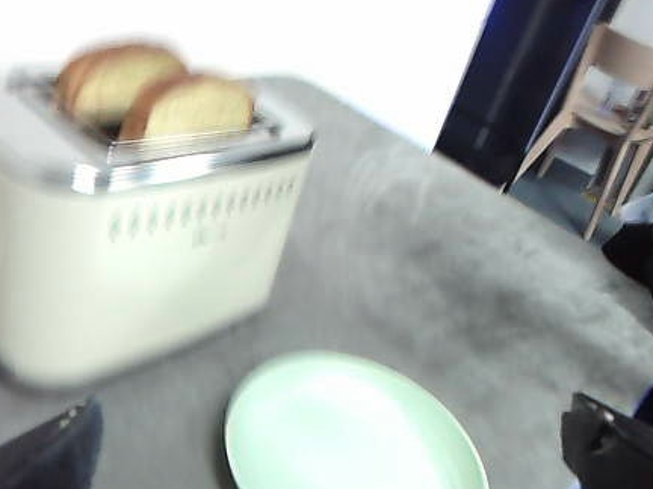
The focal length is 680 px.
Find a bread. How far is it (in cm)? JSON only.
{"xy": [185, 104], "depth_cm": 45.0}
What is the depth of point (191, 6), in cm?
101.2
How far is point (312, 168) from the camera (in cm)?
93.8
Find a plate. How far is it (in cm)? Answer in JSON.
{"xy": [352, 467], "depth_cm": 50.4}
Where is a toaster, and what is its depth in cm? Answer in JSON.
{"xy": [99, 249], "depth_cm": 42.6}
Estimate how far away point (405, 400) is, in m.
0.580
